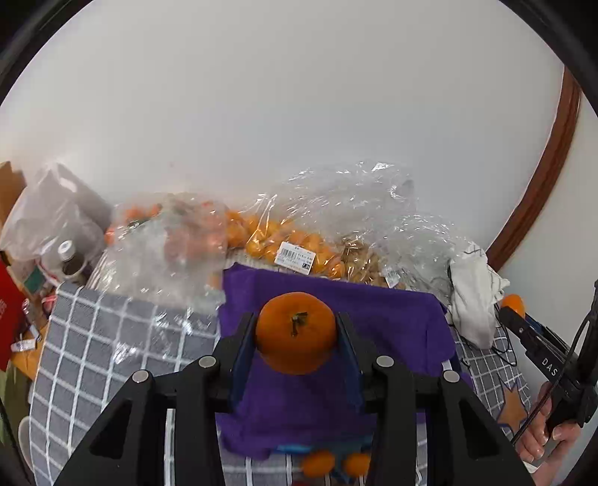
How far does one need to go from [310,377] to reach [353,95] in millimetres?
404

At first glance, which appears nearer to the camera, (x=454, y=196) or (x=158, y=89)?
(x=158, y=89)

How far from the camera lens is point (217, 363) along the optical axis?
0.240 ft

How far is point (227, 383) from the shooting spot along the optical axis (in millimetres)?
68

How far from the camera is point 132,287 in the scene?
0.232m

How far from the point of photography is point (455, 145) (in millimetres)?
335

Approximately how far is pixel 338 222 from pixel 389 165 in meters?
0.146

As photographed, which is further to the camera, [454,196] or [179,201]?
[454,196]

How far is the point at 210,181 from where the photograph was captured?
367 millimetres

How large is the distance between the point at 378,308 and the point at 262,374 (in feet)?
0.706

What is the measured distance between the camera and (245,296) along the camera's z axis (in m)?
0.271

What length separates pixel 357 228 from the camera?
40.5 centimetres

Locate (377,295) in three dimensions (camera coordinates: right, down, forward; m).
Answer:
(0.129, 0.057, 0.343)

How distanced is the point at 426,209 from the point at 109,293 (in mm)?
590

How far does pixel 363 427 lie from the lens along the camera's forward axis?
18.9 cm

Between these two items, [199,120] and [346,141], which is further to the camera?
[346,141]

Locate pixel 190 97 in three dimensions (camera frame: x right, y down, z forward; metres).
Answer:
(-0.164, -0.251, 0.263)
